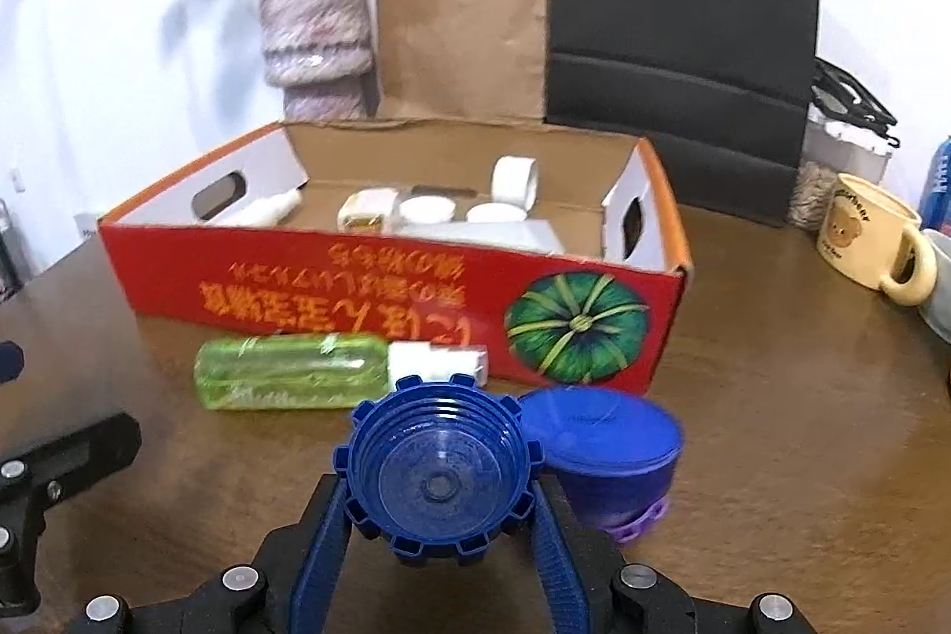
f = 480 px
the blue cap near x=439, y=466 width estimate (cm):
5.1
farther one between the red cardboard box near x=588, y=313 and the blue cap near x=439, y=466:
red cardboard box
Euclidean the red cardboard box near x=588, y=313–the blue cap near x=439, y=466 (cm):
9.5
